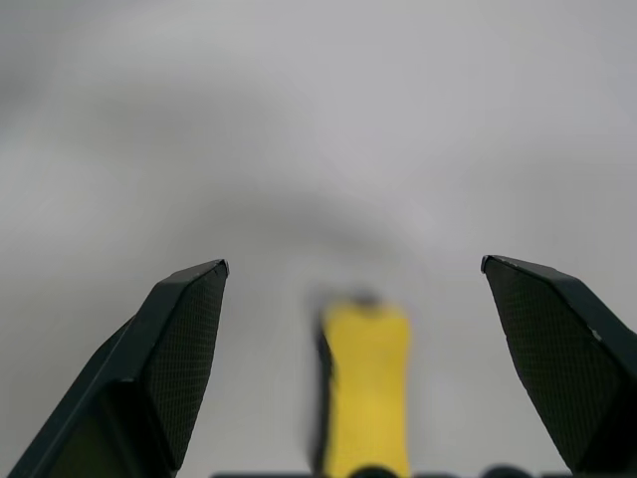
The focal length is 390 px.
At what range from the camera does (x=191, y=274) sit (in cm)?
8.3

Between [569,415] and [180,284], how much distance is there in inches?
2.96

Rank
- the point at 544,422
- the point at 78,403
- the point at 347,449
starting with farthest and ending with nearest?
the point at 347,449 → the point at 544,422 → the point at 78,403

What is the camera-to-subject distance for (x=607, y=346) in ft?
0.20

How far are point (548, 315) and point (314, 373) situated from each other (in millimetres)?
105

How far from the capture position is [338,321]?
15.2cm

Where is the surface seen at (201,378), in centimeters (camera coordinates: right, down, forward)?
(-2.4, 3.0, 8.2)

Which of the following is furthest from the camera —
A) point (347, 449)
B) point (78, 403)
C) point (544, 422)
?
point (347, 449)

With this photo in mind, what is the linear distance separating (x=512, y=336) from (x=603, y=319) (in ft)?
0.09

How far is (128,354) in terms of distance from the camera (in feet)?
0.20

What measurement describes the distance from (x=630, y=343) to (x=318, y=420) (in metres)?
0.12

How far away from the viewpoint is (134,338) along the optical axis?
2.50 inches

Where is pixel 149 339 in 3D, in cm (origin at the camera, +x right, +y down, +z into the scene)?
(-2.6, 1.6, 6.3)

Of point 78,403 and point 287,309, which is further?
point 287,309

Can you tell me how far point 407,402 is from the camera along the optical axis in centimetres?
15.8

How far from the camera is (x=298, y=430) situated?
153mm

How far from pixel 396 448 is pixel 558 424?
0.278 ft

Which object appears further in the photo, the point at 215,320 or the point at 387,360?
the point at 387,360

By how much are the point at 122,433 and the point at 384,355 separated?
0.11 metres

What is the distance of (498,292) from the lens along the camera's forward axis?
0.319 feet

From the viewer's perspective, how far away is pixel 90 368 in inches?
2.39

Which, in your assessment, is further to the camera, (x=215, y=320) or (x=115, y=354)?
(x=215, y=320)

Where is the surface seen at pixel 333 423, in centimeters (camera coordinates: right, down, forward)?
(0.8, 7.0, 14.7)
